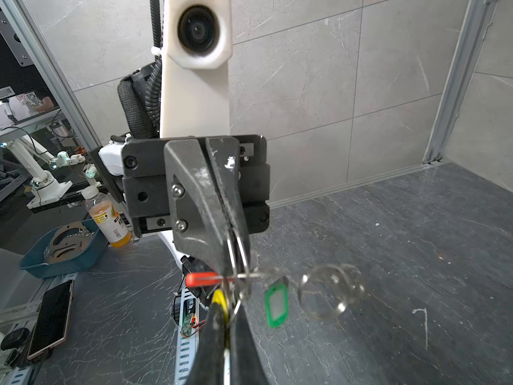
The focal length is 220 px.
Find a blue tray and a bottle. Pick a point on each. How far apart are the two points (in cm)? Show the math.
Blue tray: at (34, 264), depth ~ 68.3 cm
Bottle: at (100, 207), depth ~ 64.5 cm
Difference in the image plane ~ 28.0 cm
Depth difference = 68.3 - 64.5 = 3.8 cm
Straight-line distance = sqrt(difference in the image plane**2 + depth difference**2) = sqrt(28.0**2 + 3.8**2) = 28.3 cm
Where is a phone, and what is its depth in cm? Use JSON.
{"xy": [54, 316], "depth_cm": 53.4}
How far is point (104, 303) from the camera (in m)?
0.56
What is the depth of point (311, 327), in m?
0.42
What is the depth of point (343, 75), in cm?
60.5
